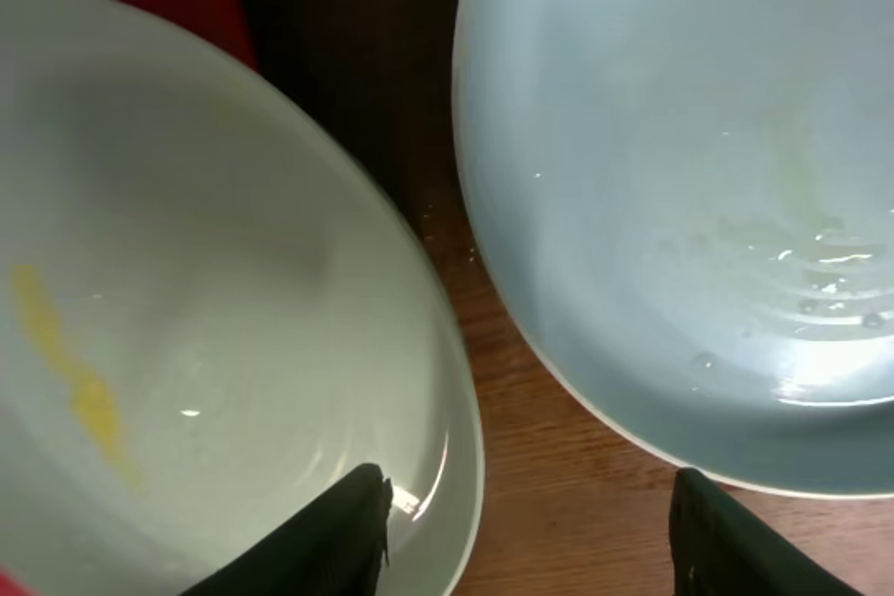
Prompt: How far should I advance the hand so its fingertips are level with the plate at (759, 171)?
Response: ~0.059m

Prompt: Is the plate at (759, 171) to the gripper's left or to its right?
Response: right

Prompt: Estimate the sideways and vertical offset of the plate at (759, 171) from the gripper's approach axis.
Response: right: 0.056m / up: 0.045m

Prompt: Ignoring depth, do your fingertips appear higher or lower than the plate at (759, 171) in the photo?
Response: lower

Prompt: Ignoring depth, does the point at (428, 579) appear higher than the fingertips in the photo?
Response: no

